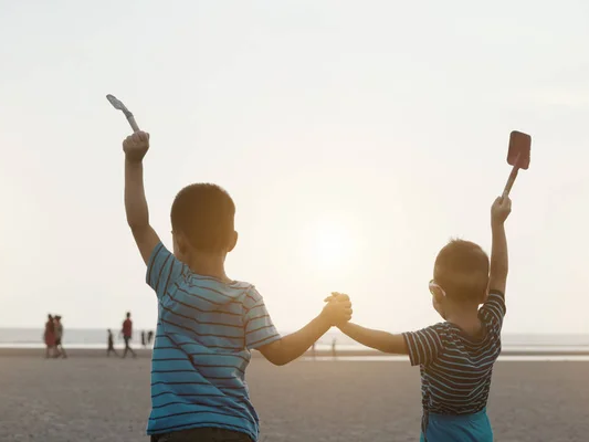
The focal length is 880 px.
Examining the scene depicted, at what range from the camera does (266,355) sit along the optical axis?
3688 mm

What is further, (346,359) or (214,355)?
(346,359)

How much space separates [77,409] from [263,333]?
13.1 meters

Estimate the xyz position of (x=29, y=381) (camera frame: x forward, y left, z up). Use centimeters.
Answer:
(2286, 695, -422)

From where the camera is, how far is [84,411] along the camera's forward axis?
1537 cm

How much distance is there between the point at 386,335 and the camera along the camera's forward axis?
152 inches

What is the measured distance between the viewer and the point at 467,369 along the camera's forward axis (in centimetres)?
405

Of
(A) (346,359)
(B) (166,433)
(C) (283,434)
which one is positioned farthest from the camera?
(A) (346,359)

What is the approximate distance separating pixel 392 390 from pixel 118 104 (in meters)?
18.5

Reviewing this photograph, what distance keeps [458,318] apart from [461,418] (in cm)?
46

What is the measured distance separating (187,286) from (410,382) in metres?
21.6

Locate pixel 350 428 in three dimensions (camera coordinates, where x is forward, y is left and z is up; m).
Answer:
(13.36, -0.86, -3.16)

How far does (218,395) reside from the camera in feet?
11.3

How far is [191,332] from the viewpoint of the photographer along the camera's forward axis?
139 inches

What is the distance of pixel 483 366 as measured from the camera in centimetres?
410

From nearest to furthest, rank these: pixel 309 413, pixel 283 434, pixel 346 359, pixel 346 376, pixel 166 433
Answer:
pixel 166 433, pixel 283 434, pixel 309 413, pixel 346 376, pixel 346 359

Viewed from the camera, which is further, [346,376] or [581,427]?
[346,376]

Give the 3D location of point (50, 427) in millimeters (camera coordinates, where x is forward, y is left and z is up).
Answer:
(13148, 3681, -3107)

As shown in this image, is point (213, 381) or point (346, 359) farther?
point (346, 359)

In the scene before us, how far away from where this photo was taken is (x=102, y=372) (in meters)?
27.6

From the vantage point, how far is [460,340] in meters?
4.08

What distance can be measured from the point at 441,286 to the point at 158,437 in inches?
59.1

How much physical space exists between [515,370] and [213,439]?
30929mm
